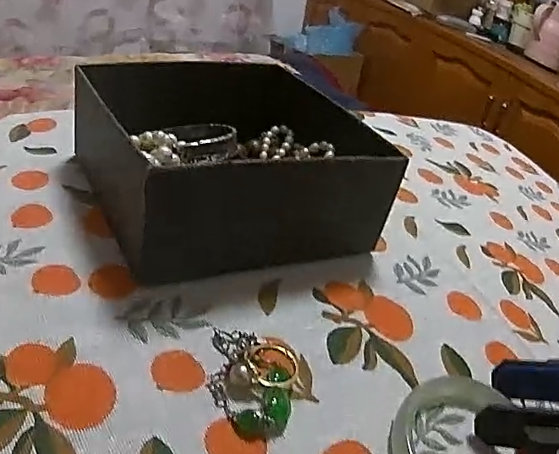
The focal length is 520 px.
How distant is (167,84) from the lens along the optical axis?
0.29m

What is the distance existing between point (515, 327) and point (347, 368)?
0.12 metres

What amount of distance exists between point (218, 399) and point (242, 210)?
75 millimetres

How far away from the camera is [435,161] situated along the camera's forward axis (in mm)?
411

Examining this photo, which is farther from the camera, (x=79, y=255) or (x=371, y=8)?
(x=371, y=8)

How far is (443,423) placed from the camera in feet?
0.62

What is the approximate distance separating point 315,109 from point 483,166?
8.55 inches

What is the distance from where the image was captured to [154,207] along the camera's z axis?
0.607ft

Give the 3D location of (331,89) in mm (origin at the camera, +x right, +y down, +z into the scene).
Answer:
(155, -386, 1425)

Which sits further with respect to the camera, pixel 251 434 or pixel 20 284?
pixel 20 284

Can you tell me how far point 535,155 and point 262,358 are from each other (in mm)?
1469

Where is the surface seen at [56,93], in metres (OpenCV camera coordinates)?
(-0.486, -0.322, 1.084)

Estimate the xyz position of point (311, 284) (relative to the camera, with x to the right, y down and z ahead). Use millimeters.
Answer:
(15, 26, 238)

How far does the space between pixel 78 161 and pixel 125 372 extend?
0.515 ft

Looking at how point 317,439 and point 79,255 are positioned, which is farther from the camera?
point 79,255

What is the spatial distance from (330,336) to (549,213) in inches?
11.56

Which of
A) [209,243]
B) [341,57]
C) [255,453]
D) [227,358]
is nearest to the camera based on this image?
[255,453]

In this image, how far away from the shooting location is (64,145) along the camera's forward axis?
0.30 meters

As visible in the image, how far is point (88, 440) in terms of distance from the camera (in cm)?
14.4

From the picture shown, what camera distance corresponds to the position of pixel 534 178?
1.526ft

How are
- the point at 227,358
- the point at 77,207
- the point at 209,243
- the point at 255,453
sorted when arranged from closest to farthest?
the point at 255,453
the point at 227,358
the point at 209,243
the point at 77,207

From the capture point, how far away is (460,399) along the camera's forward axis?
202 millimetres

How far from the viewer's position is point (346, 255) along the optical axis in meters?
0.26
